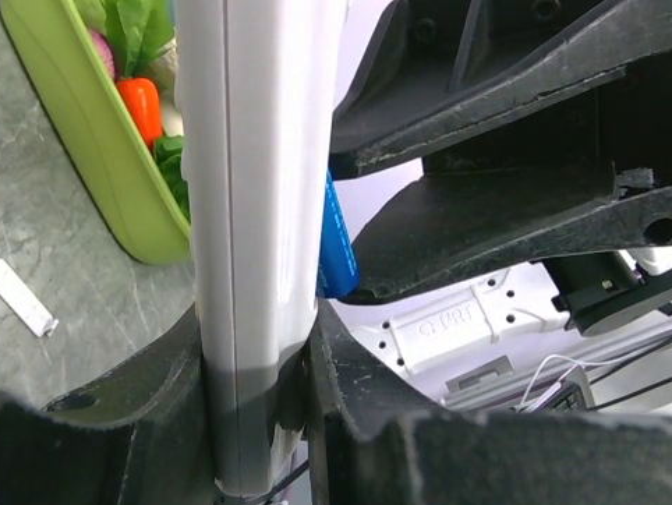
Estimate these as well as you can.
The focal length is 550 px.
### I'd like to know the distance between the surface at (204, 430) and the surface at (643, 0). (Unit: centimetres) Just the number.
11.9

### the depth at the surface at (204, 430)? (Unit: centimetres) Just the number.
10.1

### From the viewpoint of this shot, is the surface at (57, 364) under 80 cm away?
yes

### Give the depth of the surface at (548, 211) relative to the camera. (Unit: centimetres) Just the number.
12.7

### What distance separates the surface at (643, 0) from the camera? (Unit: centimetres) Just the number.
11.1

### How far apart are the surface at (57, 364) and the surface at (570, 296) in real space, point to point? (Unit: centimetres) Just the number.
40.4

